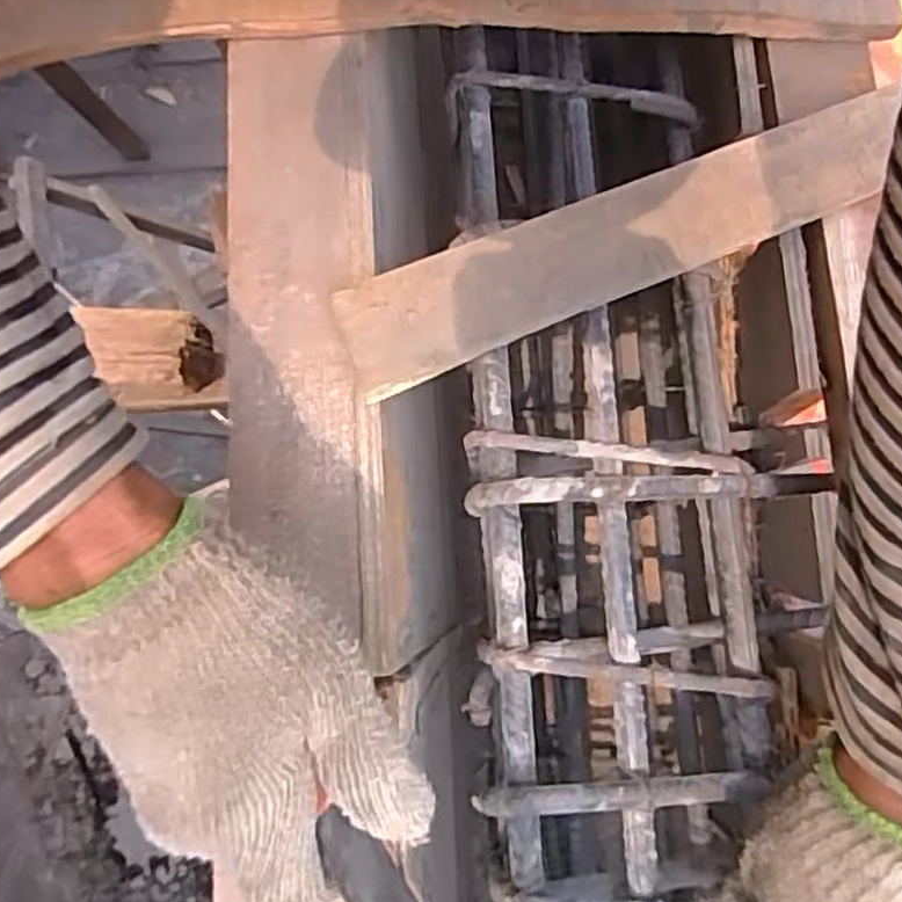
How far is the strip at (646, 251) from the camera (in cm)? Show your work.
Endpoints: (347, 351), (892, 127)
True size ~ 28.5 cm
Apparent size = sqrt((892 - 347)**2 + (351 - 127)**2) = 589 px
Focal length ~ 880 px
Distance = focal length * true size / apparent size = 880 * 28.5 / 589 = 42.6 cm
